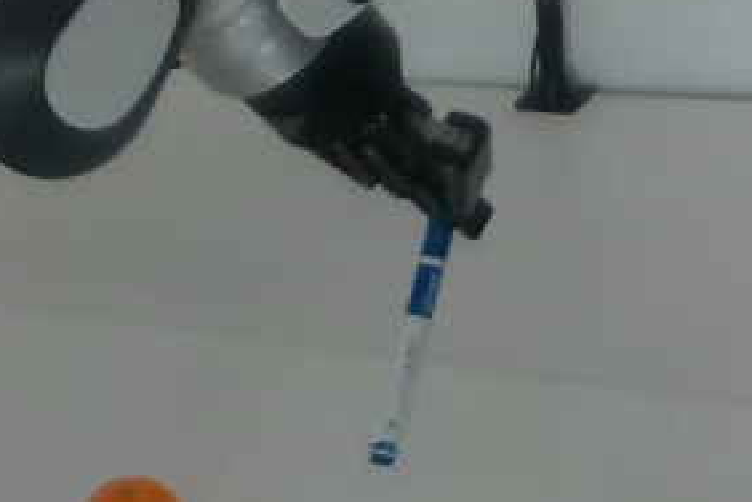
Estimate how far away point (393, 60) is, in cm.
76.2
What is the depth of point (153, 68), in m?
0.646
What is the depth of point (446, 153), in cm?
78.6
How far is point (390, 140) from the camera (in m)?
0.789
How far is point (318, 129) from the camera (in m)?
0.760
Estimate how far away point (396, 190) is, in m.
0.855
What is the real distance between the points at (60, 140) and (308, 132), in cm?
16.0
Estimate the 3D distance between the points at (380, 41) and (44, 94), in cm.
19.6
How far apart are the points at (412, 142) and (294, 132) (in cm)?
5.8
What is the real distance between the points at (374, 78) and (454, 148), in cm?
5.3
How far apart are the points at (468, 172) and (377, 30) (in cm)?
8.1
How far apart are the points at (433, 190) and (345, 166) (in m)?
0.059
